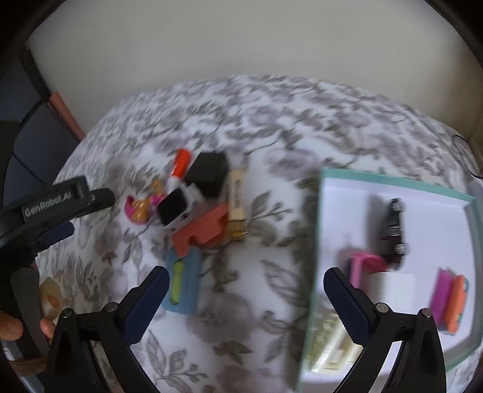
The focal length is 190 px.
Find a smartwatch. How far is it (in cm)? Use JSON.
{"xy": [175, 207], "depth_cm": 16.9}
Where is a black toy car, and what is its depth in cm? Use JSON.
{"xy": [394, 229], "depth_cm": 13.1}
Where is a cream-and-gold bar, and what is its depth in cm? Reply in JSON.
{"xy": [237, 205], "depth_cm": 18.8}
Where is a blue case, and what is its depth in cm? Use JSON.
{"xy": [183, 281], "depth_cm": 16.5}
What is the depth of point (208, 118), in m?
0.31
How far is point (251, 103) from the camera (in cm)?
30.7
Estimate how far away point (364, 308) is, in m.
0.06
